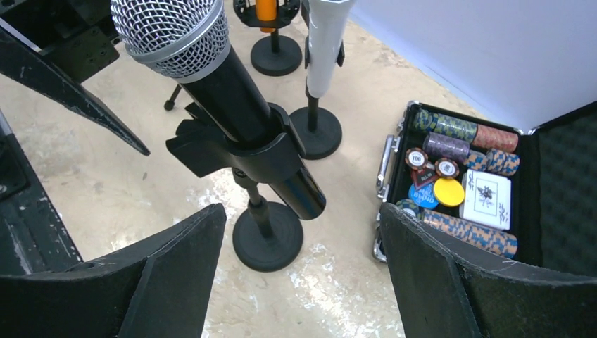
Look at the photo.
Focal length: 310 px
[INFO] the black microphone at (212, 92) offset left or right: 4.8 centimeters left
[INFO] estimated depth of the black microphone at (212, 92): 16.7 centimeters
